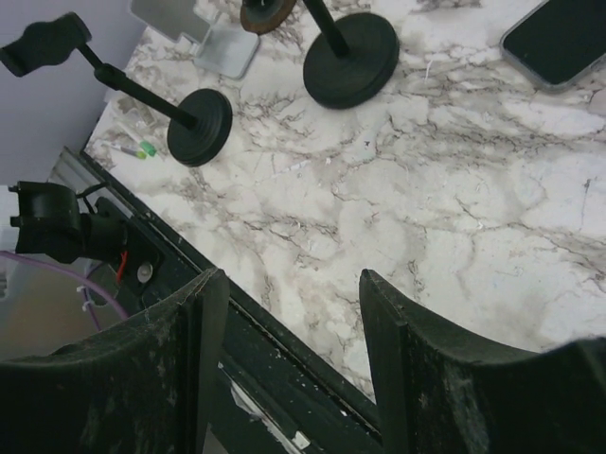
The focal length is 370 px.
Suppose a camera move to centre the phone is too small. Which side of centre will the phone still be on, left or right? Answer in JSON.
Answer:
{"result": "right"}
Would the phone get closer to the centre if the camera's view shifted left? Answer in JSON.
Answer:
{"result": "no"}
